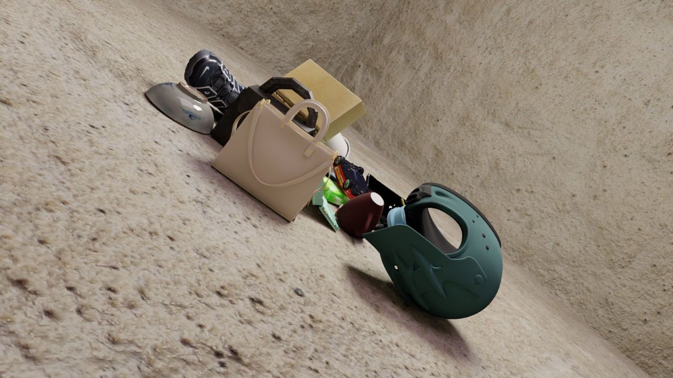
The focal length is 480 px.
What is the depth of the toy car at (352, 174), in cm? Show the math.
Opposite edges: (338, 155), (353, 197)
Physical span ≈ 11.5 cm
Span in the image = √((353 − 338)² + (197 − 155)²) = 45 px
Distance = focal length × physical span ÷ span in the image = 480 × 11.5 ÷ 45 = 122.7 cm
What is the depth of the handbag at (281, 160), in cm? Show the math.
Opposite edges: (317, 101), (250, 194)
Physical span ≈ 20.4 cm
Span in the image = √((317 − 250)² + (194 − 101)²) = 115 px
Distance = focal length × physical span ÷ span in the image = 480 × 20.4 ÷ 115 = 85.1 cm
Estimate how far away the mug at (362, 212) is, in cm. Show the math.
Opposite edges: (341, 229), (381, 197)
Physical span ≈ 11.0 cm
Span in the image = √((381 − 341)² + (229 − 197)²) = 51 px
Distance = focal length × physical span ÷ span in the image = 480 × 11.0 ÷ 51 = 103.5 cm
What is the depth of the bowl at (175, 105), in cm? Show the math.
Opposite edges: (147, 90), (213, 127)
Physical span ≈ 15.5 cm
Span in the image = √((213 − 147)² + (127 − 90)²) = 76 px
Distance = focal length × physical span ÷ span in the image = 480 × 15.5 ÷ 76 = 97.9 cm
